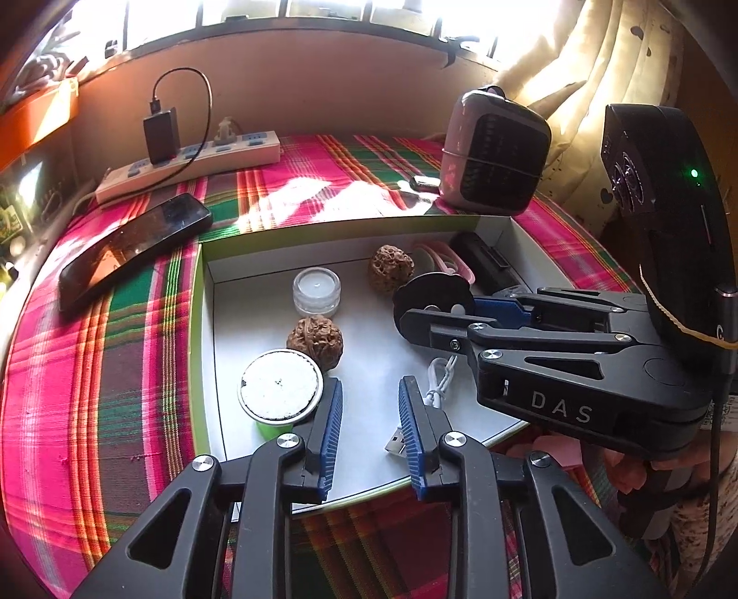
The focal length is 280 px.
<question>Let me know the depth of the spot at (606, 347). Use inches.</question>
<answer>3.0 inches</answer>
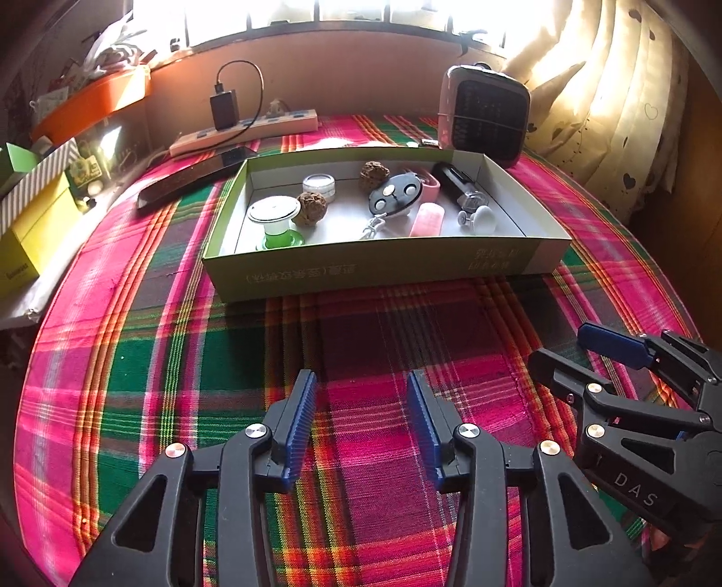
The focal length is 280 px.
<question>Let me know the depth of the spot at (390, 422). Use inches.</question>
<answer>4.6 inches</answer>
